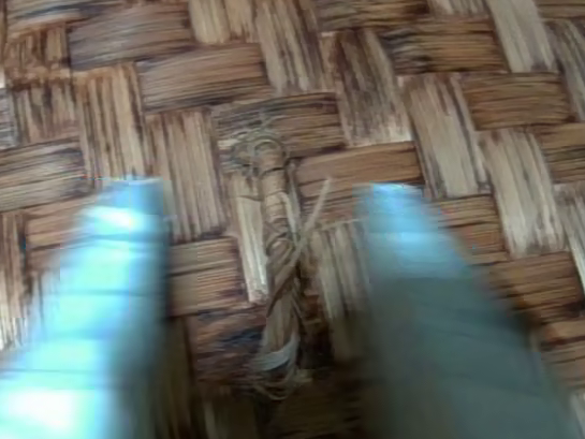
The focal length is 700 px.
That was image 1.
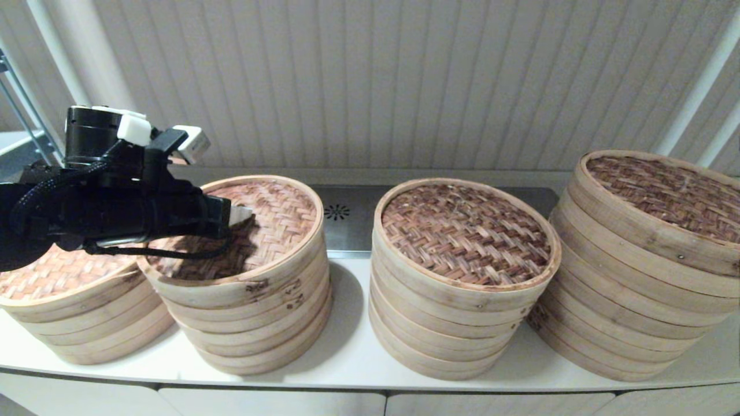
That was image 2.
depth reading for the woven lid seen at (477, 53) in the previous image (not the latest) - 162 mm.
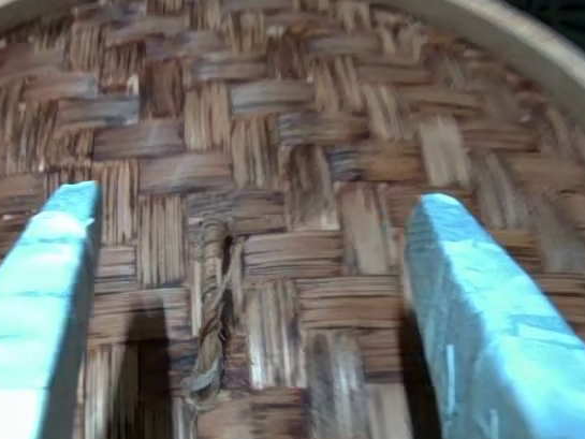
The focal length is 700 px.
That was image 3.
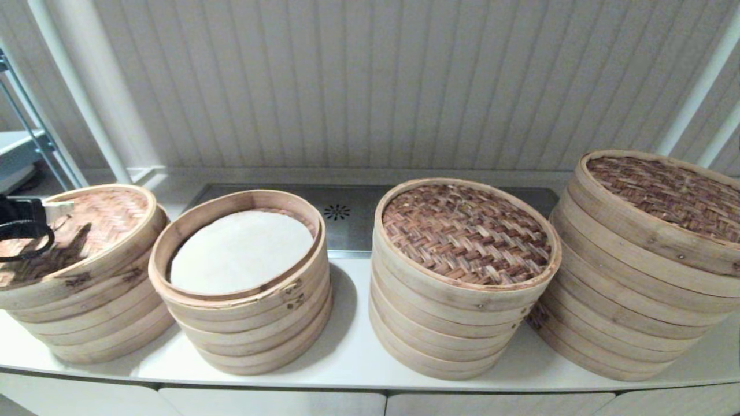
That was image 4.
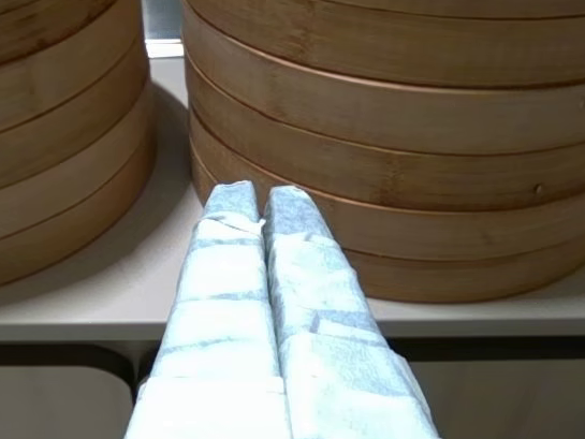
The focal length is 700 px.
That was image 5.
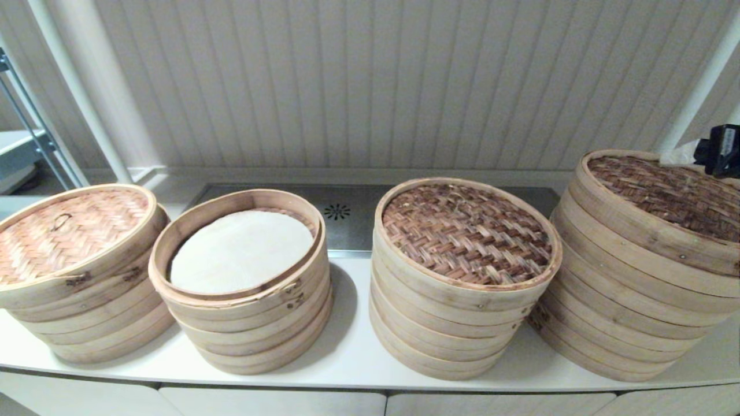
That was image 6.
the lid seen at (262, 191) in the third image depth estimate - 198 mm.
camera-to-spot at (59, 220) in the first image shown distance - 137 mm.
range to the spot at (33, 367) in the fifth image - 349 mm.
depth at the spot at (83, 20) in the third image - 237 mm.
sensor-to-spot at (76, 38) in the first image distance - 150 mm.
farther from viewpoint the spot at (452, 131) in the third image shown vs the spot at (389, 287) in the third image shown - The spot at (452, 131) in the third image shown.
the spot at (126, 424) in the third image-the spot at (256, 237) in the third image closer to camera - The spot at (126, 424) in the third image.
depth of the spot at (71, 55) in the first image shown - 149 mm.
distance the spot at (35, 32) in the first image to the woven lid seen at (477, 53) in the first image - 98 mm.
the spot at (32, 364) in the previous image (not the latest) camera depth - 348 mm.
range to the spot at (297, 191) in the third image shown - 198 mm.
